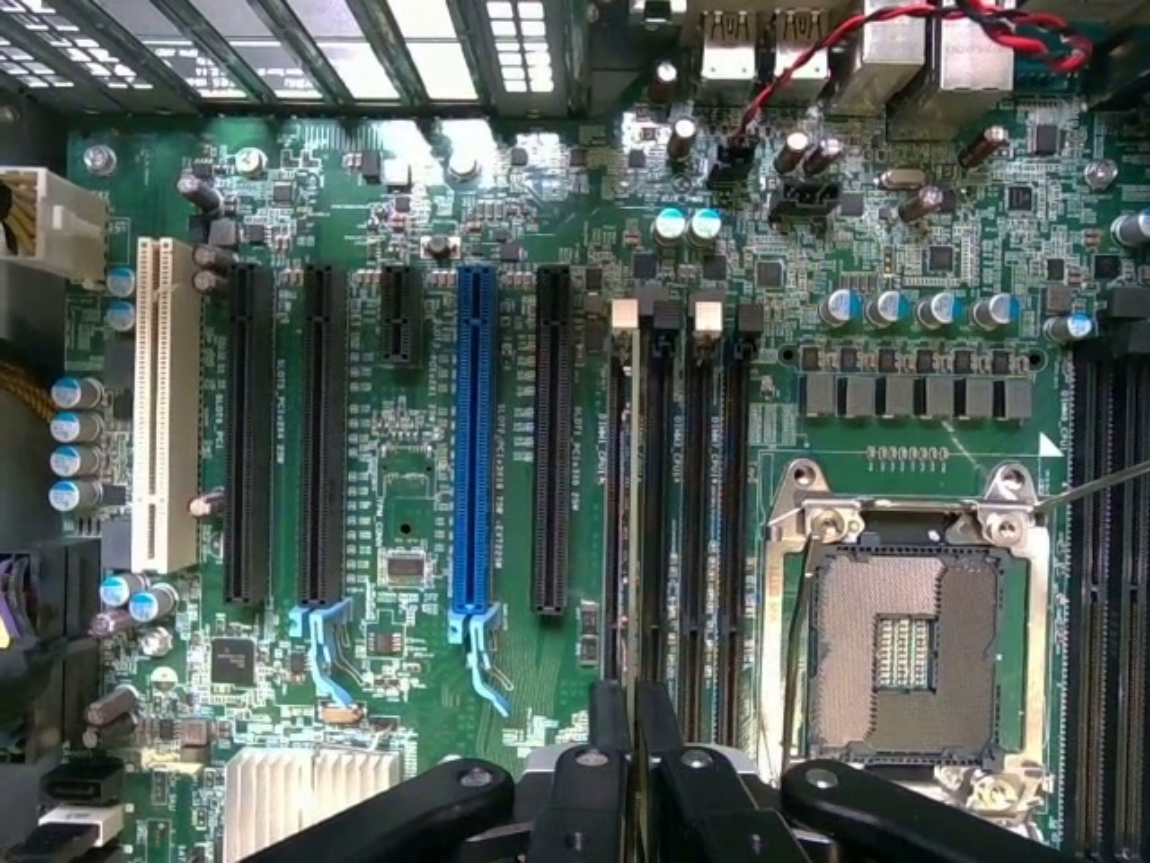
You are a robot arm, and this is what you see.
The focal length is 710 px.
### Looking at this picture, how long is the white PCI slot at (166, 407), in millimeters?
85 mm

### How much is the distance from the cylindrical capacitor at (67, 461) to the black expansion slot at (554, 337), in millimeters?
133 mm

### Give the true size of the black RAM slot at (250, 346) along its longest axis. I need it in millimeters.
89 mm

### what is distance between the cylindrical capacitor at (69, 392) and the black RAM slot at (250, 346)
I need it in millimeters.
50 mm

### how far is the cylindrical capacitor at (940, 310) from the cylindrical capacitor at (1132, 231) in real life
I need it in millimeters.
56 mm

